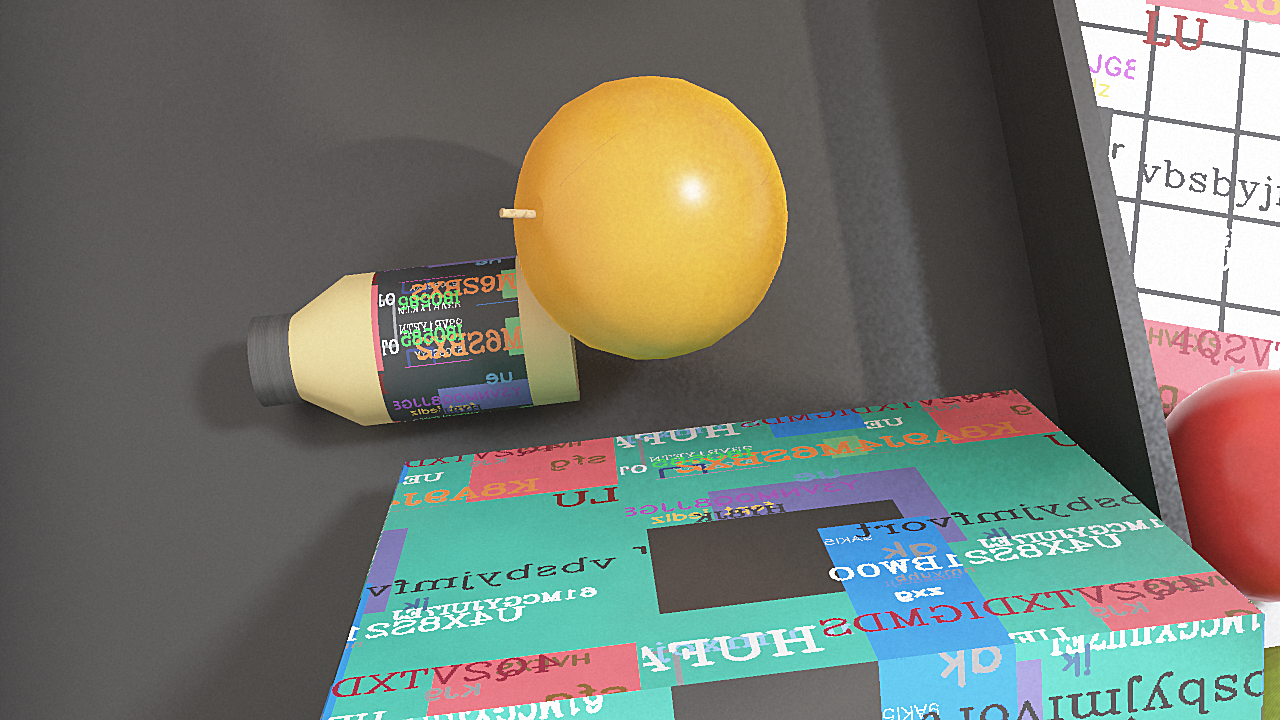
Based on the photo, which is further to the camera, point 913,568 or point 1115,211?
point 1115,211

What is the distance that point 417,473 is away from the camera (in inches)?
16.74

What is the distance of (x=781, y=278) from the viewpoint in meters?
0.484

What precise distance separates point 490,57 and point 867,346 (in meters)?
0.174

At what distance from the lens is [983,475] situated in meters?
0.374

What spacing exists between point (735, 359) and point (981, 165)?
11.5 centimetres

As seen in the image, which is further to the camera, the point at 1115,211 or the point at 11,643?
the point at 11,643

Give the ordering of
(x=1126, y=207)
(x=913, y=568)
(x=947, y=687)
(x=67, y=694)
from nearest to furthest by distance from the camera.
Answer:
1. (x=947, y=687)
2. (x=913, y=568)
3. (x=67, y=694)
4. (x=1126, y=207)

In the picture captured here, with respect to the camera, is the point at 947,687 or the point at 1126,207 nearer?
the point at 947,687

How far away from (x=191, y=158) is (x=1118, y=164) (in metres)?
0.336

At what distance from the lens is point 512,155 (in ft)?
1.623

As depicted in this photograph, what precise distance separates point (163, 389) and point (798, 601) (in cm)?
26.3

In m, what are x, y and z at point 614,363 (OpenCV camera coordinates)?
(-0.009, 0.001, 0.477)

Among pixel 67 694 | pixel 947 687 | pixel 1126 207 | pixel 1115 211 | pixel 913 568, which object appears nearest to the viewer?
pixel 947 687

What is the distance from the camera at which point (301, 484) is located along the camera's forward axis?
0.467m

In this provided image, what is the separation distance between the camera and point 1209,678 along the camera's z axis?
0.289 metres

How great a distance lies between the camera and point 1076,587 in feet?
1.003

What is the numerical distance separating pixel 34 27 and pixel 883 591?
38.4 centimetres

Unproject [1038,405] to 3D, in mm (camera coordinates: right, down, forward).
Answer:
(138, 16, 473)

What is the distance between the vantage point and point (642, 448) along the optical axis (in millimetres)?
425

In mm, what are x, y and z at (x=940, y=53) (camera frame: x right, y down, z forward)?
(111, -113, 503)

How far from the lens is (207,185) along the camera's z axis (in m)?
0.493

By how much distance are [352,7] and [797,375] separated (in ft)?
0.704
